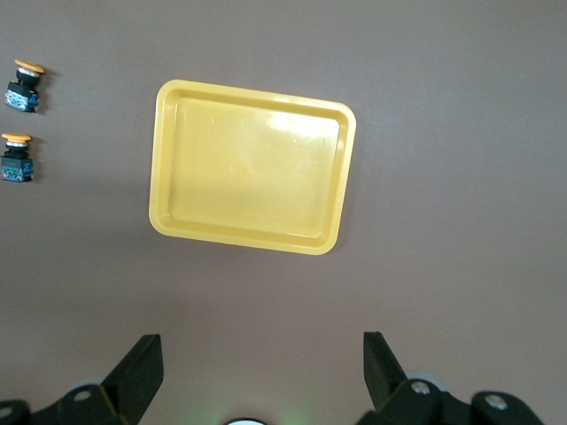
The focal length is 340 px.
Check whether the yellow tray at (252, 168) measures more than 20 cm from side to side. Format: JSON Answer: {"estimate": true}
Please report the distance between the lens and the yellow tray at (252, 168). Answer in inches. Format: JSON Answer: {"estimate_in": 24.0}
